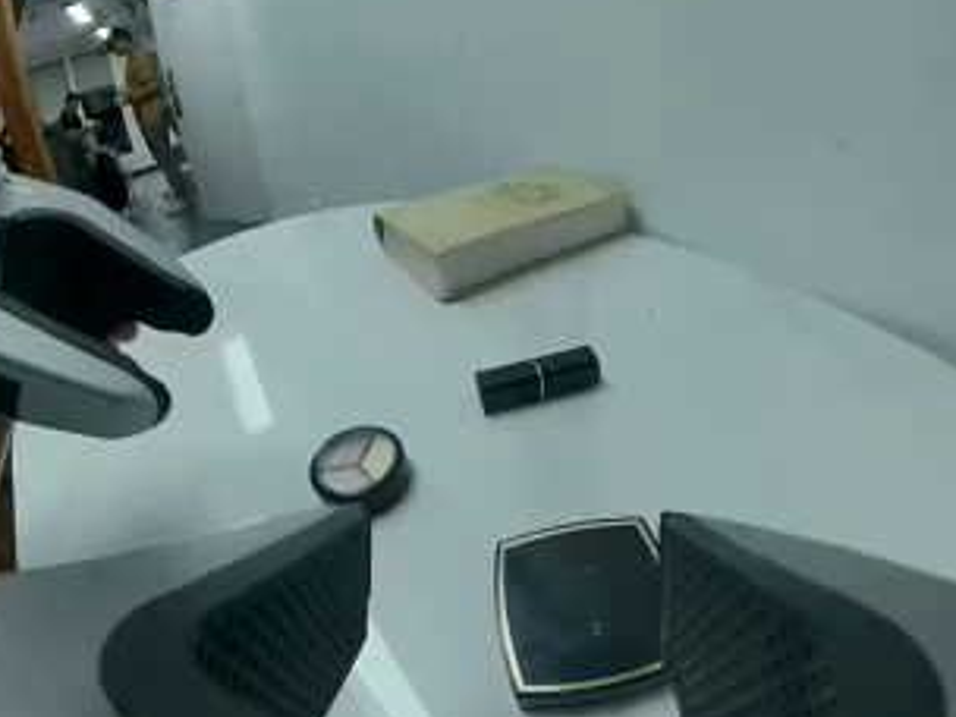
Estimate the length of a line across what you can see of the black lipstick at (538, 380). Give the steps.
Physical size ≈ 7.3 cm
Endpoints: (479, 395), (598, 366)
Size in pixels = sqrt((598 - 479)^2 + (395 - 366)^2) = 122 px
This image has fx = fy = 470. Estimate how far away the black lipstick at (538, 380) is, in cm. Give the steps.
Depth = focal length * physical size / size in pixels = 470 * 7.3 / 122 = 28.1 cm
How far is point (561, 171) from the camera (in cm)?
54.5
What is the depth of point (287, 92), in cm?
159.2
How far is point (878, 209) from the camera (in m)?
0.287
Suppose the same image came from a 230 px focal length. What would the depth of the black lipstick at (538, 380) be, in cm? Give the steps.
Depth = focal length * physical size / size in pixels = 230 * 7.3 / 122 = 13.8 cm
